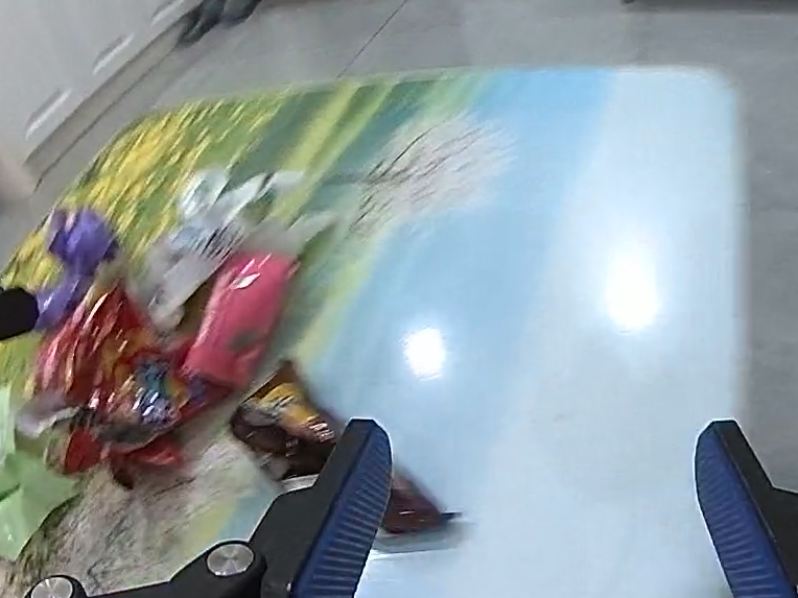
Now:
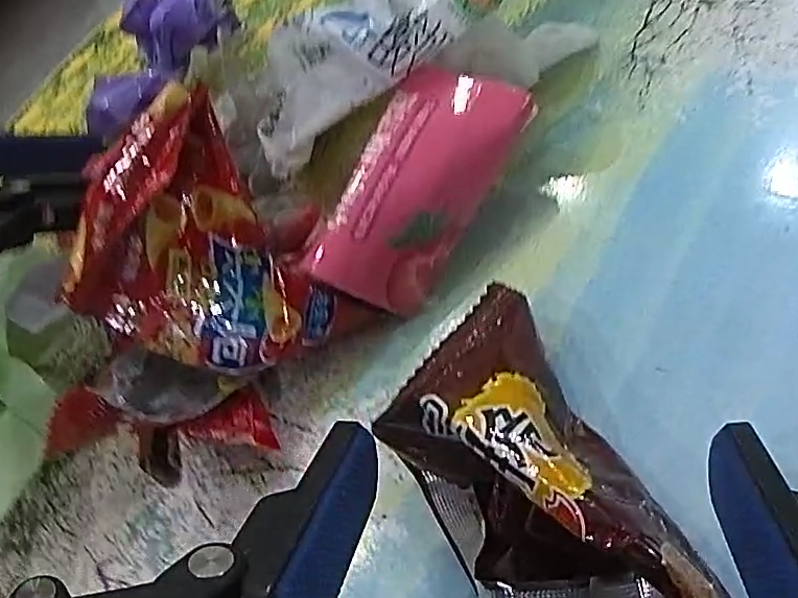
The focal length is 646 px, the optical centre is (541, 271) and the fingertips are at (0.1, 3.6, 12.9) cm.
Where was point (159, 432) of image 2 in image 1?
[120, 462]
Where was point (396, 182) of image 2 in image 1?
[228, 315]
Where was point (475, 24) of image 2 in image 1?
[258, 226]
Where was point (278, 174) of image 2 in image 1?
[165, 329]
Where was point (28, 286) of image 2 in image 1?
[25, 411]
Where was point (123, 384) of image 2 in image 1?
[101, 434]
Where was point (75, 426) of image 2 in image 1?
[79, 460]
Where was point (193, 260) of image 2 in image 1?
[130, 369]
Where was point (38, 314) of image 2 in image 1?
[35, 425]
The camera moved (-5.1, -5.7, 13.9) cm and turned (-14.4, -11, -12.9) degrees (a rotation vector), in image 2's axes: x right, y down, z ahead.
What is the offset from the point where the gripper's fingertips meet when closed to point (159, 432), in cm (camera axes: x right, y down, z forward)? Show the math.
Same point in image 1: (120, 462)
Lens distortion: significant, but it mostly cancels in the depth
With the camera's turn undone = (120, 462) rotated by (14.4, 11, 12.9) degrees = (275, 212)
Shift in y = 212 - 432 = -220 px
Pixels from centre = 212 - 271 = -59 px
Depth = (focal length · move down - pixels from centre · move ahead) / shift = (646 · (-5.7) - (-59) · 13.9) / (-220) = (-3682.2 - (-820.1)) / (-220) = -2862.1 / (-220) = 13.0 cm
Right of the camera ≈ -9.1 cm
Down from the camera ≈ 3.8 cm
Offset = (right, down, depth) - fingertips = (-9.1, 3.8, 13.0) - (0.1, 3.6, 12.9) = (-9.2, 0.2, 0.1) cm
Between the fingers? no
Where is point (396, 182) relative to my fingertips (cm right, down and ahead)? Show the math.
Same point in image 1: (228, 315)
Lens distortion: significant, but it mostly cancels in the depth
With the camera's turn undone = (228, 315) rotated by (14.4, 11, 12.9) degrees = (379, 100)
Shift in y = 100 - 182 = -82 px
Pixels from centre = 100 - 271 = -171 px
Depth = (focal length · move down - pixels from centre · move ahead) / shift = (646 · (-5.7) - (-171) · 13.9) / (-82) = (-3682.2 - (-2376.9)) / (-82) = -1305.3 / (-82) = 15.9 cm
Right of the camera = (x - centre x) · depth / focal length = (396 - 541) · 15.9 / 646 = -3.6 cm
Down from the camera = (y - centre y) · depth / focal length = (182 - 271) · 15.9 / 646 = -2.2 cm
Offset = (right, down, depth) - fingertips = (-3.6, -2.2, 15.9) - (0.1, 3.6, 12.9) = (-3.7, -5.8, 3.0) cm
Between the fingers? no
